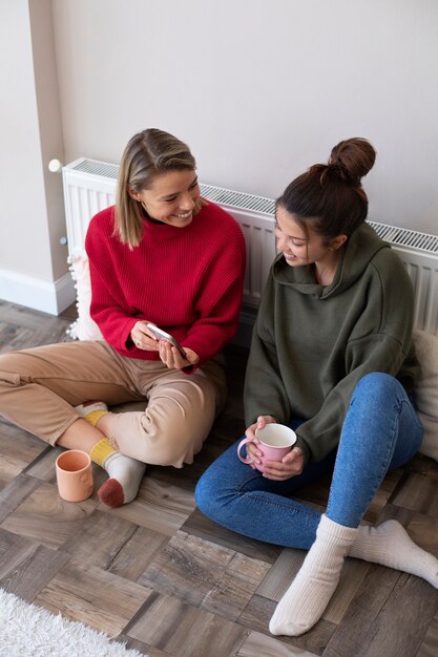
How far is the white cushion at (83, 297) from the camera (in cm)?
257.4
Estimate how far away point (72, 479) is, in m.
2.160
